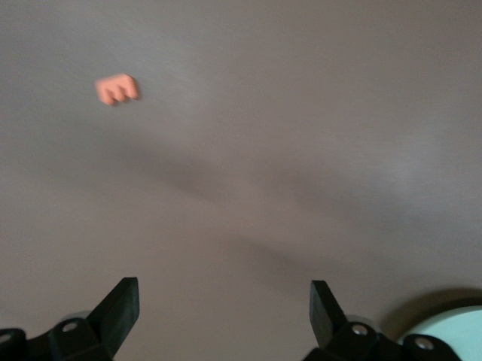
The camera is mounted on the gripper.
Q1. i need the depth for the orange letter
A1. 26.3 cm

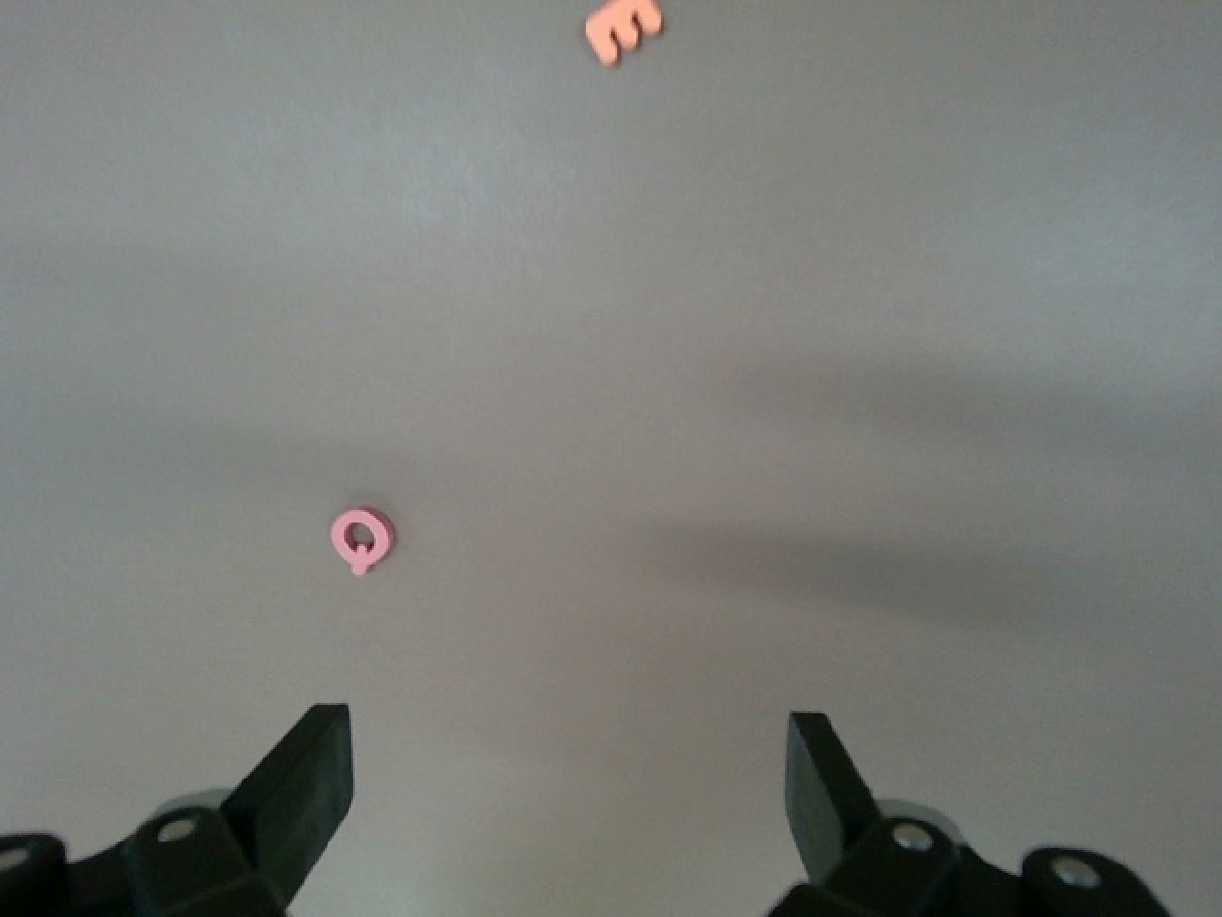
Q2. i need the depth for the pink letter
A2. 41.7 cm

